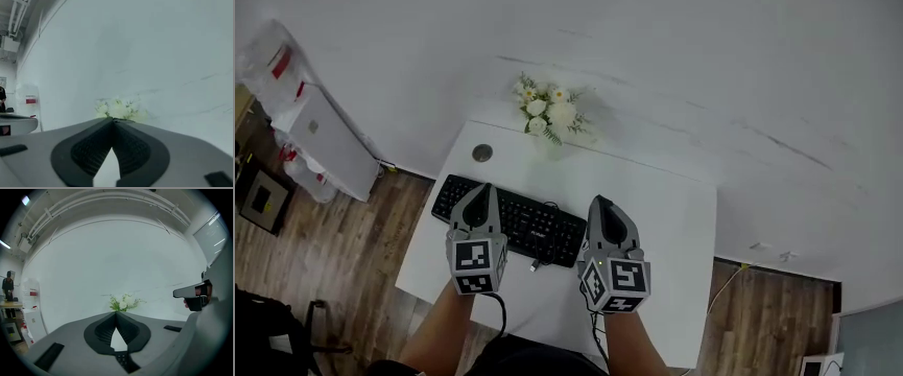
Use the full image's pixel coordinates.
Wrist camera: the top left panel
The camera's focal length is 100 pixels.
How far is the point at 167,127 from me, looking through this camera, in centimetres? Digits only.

39.0

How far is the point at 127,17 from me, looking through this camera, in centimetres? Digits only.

43.4

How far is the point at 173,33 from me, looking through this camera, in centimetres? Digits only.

33.4

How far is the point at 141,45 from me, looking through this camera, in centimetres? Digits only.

41.6

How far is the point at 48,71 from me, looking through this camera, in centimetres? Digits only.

101.3

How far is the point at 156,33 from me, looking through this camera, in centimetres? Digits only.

37.2

